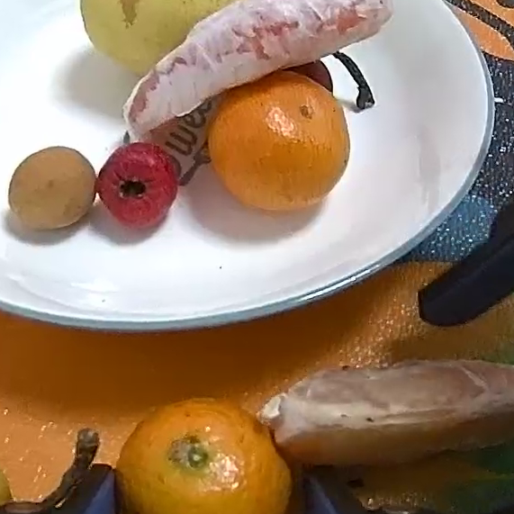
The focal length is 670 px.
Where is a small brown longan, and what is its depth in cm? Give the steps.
Location: (52, 189)
Endpoints: (8, 189), (94, 189)
Size in the image = 94 - 8 = 86 px
Physical size ≈ 2.7 cm
Distance = focal length * physical size / size in the image = 670 * 2.7 / 86 = 21.0 cm
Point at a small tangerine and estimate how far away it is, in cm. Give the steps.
Location: (203, 482)
Endpoints: (126, 500), (288, 465)
Size in the image = sqrt((288 - 126)^2 + (500 - 465)^2) = 166 px
Physical size ≈ 3.7 cm
Distance = focal length * physical size / size in the image = 670 * 3.7 / 166 = 14.9 cm
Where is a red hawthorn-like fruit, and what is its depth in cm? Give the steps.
Location: (136, 184)
Endpoints: (115, 219), (162, 148)
Size in the image = sqrt((162 - 115)^2 + (219 - 148)^2) = 85 px
Physical size ≈ 2.6 cm
Distance = focal length * physical size / size in the image = 670 * 2.6 / 85 = 20.5 cm
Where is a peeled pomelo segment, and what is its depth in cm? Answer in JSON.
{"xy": [266, 36], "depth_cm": 17.1}
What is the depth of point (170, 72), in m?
0.185
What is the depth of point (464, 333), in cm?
19.4
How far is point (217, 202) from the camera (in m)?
0.215
